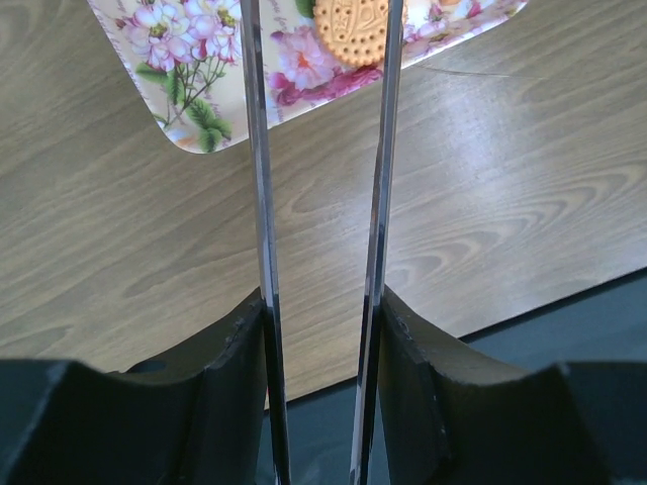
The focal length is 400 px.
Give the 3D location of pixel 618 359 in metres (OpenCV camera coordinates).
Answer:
(0.227, 0.089, 0.304)

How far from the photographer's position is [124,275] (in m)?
0.269

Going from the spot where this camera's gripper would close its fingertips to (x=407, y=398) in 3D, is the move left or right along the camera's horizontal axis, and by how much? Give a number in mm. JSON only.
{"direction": "right", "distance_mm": 19}

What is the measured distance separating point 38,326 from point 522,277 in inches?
13.70

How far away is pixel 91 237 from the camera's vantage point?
0.847 ft

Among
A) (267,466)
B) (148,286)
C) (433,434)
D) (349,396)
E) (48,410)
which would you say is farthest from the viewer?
(267,466)

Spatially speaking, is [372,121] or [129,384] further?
[372,121]

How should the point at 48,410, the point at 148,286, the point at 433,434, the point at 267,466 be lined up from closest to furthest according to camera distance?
the point at 48,410
the point at 433,434
the point at 148,286
the point at 267,466

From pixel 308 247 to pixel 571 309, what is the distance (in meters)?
0.198

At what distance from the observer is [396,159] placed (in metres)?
0.244

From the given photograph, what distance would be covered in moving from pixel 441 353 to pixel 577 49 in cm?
22.8

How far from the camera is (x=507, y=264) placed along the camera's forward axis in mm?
273

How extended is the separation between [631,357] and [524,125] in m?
0.208

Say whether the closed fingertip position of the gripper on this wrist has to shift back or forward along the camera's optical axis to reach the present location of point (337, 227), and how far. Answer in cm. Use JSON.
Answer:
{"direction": "forward", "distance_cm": 11.0}

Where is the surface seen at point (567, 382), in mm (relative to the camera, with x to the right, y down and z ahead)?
(21, 12, 33)

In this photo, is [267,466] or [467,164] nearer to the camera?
[467,164]

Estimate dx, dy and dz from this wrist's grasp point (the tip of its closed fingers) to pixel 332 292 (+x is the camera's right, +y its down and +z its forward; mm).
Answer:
(5, 15, 128)

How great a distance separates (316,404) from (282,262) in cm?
12.7

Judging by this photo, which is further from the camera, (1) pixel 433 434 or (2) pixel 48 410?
(1) pixel 433 434

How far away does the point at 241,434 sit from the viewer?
9.3 centimetres

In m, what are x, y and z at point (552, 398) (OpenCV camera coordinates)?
(0.021, 0.014, 0.036)

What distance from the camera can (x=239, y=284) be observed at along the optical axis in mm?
273

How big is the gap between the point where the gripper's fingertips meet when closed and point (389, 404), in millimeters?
53

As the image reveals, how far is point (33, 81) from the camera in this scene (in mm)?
222

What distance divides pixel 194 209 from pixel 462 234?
0.176 metres

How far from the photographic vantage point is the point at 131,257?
264 mm

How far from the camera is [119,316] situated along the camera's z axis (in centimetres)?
28.1
